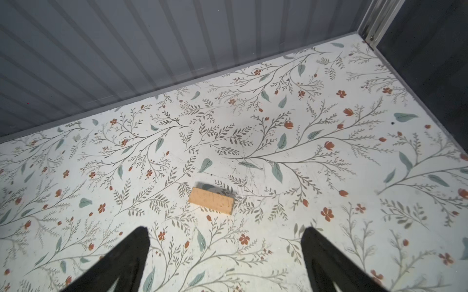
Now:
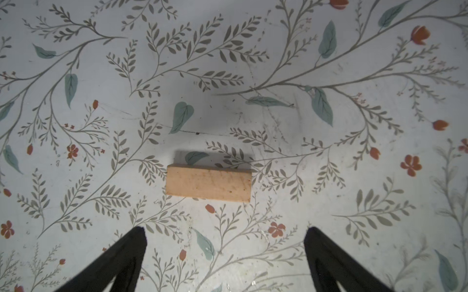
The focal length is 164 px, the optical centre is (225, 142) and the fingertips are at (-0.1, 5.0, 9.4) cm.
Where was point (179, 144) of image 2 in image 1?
[201, 179]
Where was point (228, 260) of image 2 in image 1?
[212, 254]
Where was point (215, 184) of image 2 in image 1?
[214, 200]
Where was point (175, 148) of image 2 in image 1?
[198, 180]
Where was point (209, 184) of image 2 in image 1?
[211, 200]
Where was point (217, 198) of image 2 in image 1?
[213, 209]
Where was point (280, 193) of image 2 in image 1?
[249, 216]
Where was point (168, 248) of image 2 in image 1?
[179, 238]
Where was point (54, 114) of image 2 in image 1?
[148, 154]
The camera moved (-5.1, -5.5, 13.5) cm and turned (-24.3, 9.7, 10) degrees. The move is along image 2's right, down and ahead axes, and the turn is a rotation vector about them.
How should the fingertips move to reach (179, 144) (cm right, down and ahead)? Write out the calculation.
Match in image 1: (201, 179)
Lens distortion: small, but non-square pixels can throw off triangulation
Estimated depth ≈ 15.9 cm
Right of the camera = (x − centre x) × depth / focal length = (179 − 225) × 15.9 / 164 = -4.5 cm
Down from the camera = (y − centre y) × depth / focal length = (144 − 142) × 15.9 / 164 = 0.2 cm
Offset = (right, down, depth) − fingertips = (-4.5, 0.2, 15.9) − (-0.1, 5.0, 9.4) = (-4.4, -4.8, 6.5) cm
Would closing now pinch that exact spot? no
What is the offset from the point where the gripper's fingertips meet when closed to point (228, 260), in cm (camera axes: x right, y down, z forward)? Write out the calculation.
Match in image 1: (212, 254)
Lens distortion: small
Without the rotation = (212, 254) rotated by (24.3, -9.7, -10) degrees = (199, 175)
Shift in y = 175 − 260 = -85 px
Pixels from centre = 175 − 142 = 33 px
Depth = (focal length × move down − pixels from centre × move ahead) / shift = (164 × (-5.5) − 33 × 13.5) / (-85) = (-902 − 445.5) / (-85) = -1347.5 / (-85) = 15.9 cm
Right of the camera ≈ 0.2 cm
Down from the camera ≈ 10.8 cm
Offset = (right, down, depth) − fingertips = (0.2, 10.8, 15.9) − (-0.1, 5.0, 9.4) = (0.3, 5.8, 6.5) cm
Would closing now pinch that exact spot? no
